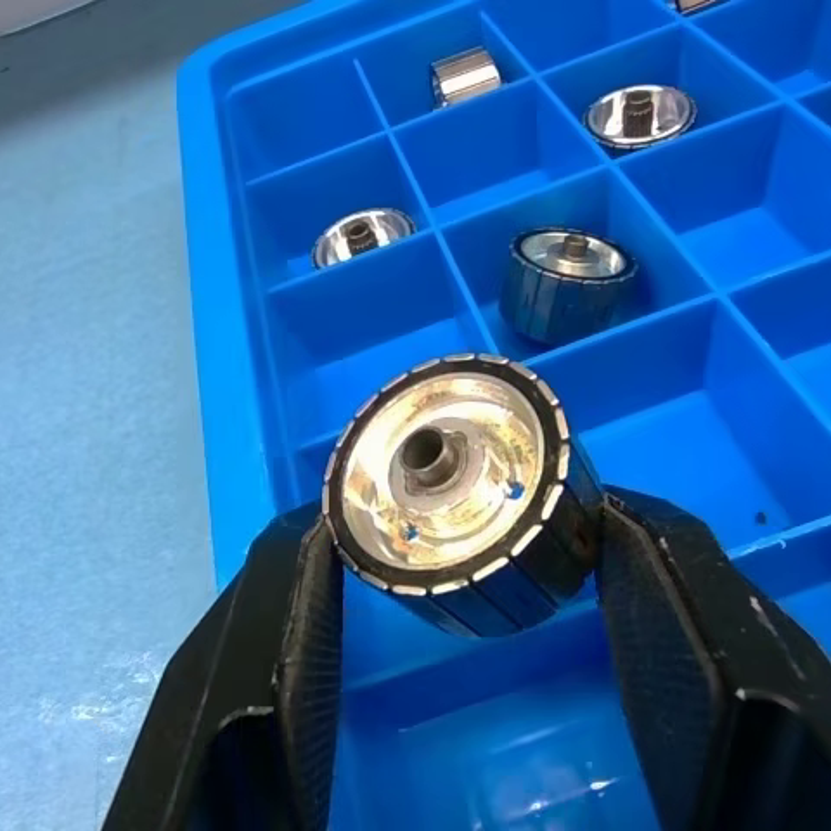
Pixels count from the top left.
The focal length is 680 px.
1. With the camera at the origin and axes x right, y down, z forward, what are the coordinates of the metal roller in m?
(0.009, 0.011, 0.094)
